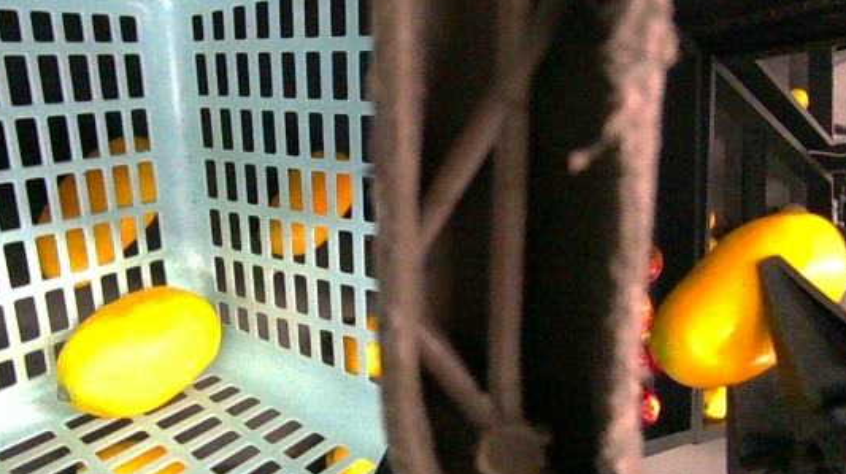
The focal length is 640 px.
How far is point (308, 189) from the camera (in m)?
0.301
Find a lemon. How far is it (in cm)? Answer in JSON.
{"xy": [137, 349], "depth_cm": 30.3}
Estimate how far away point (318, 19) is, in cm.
27.5
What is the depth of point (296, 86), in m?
0.293
